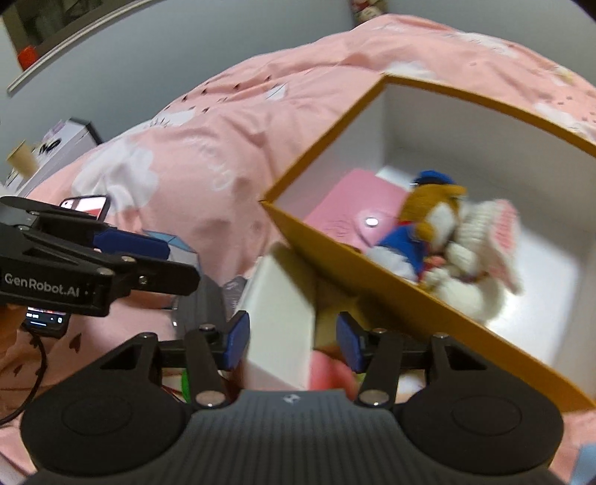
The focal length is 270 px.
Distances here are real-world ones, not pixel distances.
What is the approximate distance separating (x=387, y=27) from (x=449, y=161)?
848 mm

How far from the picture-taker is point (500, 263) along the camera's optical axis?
14.8 centimetres

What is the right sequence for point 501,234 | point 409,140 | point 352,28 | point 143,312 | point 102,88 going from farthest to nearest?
point 352,28, point 102,88, point 409,140, point 143,312, point 501,234

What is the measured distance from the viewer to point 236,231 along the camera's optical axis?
0.275m

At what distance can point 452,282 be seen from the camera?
0.593 feet

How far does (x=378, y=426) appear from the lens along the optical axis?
0.152ft

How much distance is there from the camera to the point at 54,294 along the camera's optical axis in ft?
0.262

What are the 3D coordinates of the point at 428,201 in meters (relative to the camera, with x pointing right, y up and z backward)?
(0.109, 0.041, -0.206)

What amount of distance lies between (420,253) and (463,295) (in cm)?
4.9

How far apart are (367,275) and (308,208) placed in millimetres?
110

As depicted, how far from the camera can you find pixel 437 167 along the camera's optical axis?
312 millimetres

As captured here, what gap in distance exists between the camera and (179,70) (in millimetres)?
1060

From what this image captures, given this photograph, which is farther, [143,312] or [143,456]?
[143,312]

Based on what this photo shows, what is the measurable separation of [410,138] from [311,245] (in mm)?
223

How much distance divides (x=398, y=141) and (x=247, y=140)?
20.0cm

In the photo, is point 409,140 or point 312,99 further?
point 312,99

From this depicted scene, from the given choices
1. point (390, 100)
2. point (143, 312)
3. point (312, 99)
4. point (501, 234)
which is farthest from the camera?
point (312, 99)

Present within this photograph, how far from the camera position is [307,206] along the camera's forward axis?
0.884 ft

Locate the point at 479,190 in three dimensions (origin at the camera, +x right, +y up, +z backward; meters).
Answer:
(0.223, 0.073, -0.275)

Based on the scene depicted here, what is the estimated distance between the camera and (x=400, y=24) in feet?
2.474

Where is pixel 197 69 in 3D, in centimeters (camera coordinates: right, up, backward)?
(-48.0, 90.7, -112.3)

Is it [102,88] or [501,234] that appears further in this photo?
[102,88]

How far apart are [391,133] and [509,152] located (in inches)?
6.23
